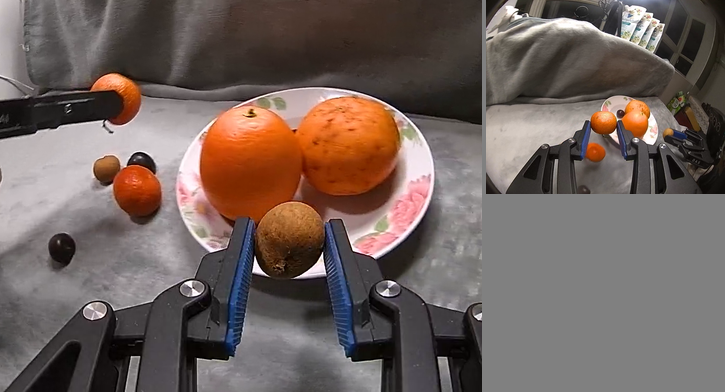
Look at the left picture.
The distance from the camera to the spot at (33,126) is 13.2cm.
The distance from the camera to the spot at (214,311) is 7.9cm.
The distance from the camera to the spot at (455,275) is 15.9cm.
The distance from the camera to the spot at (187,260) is 21.5cm.
